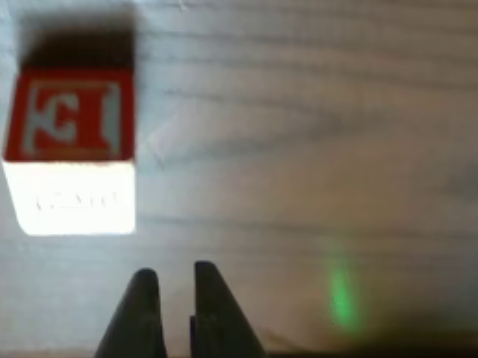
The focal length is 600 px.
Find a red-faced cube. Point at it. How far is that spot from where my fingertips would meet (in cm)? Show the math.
Where the fingertips would meet: pixel (157, 313), depth: about 9.5 cm
Red-faced cube: pixel (72, 117), depth: about 14.3 cm
Ahead = object depth - fingertip depth = 14.3 - 9.5 = 4.8 cm
Right of the fingertips: about -2.0 cm
Down from the fingertips: about -2.9 cm
Straight-line distance = sqrt(ahead^2 + right^2 + down^2) = sqrt(4.8^2 + (-2.0)^2 + (-2.9)^2) = 6.0 cm
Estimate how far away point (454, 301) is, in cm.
27.4
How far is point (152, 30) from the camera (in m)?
0.145
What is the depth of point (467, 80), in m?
0.163
